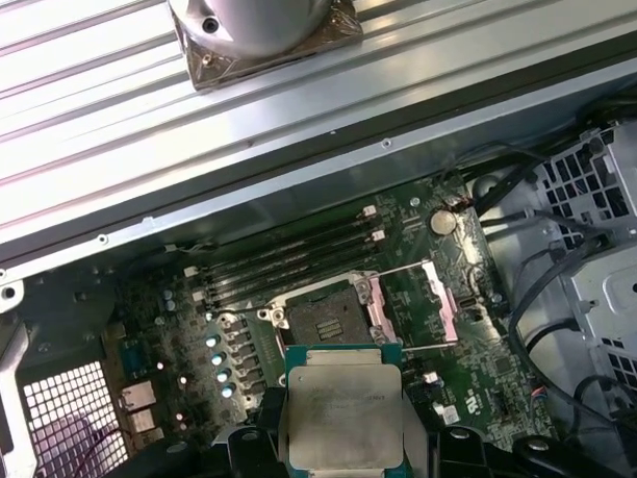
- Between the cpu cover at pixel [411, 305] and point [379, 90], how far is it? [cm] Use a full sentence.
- distance from point [379, 90] to the cpu cover at pixel [411, 305] is roughly 18.8 centimetres
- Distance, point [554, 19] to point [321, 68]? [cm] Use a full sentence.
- The Euclidean distance from point [554, 19] to point [321, 68] measures 20.5 centimetres.
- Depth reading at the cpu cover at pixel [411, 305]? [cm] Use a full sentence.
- From the viewpoint of this photo, the cpu cover at pixel [411, 305] is 32.9 centimetres away.
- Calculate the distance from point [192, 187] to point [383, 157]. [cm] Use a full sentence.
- Going straight from point [192, 187] to point [383, 157] covers 9.1 centimetres.
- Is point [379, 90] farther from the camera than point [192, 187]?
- yes
